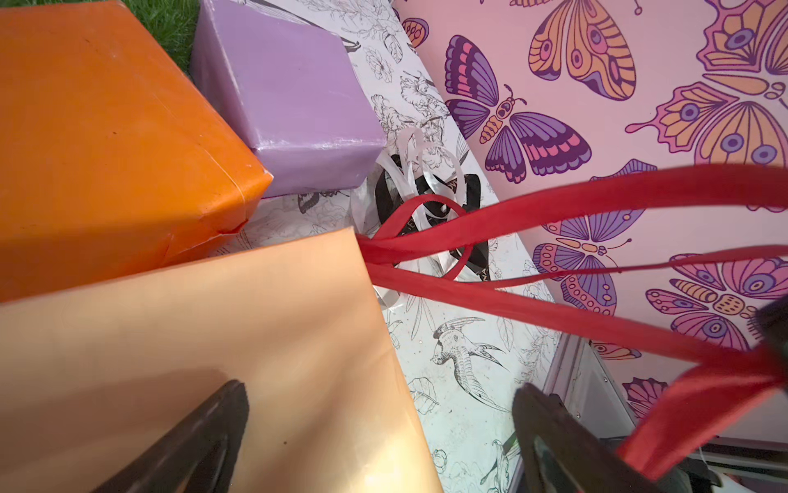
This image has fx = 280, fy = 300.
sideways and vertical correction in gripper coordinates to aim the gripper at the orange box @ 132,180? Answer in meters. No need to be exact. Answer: 0.13 m to the left and 0.05 m up
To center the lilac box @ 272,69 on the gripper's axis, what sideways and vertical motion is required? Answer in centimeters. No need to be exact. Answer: 9 cm to the left and 10 cm up
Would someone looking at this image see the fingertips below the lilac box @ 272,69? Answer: yes
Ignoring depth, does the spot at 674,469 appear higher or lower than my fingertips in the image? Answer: lower
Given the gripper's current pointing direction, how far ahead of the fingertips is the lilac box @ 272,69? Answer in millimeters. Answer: 195 mm
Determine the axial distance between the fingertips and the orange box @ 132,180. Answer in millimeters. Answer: 79 mm
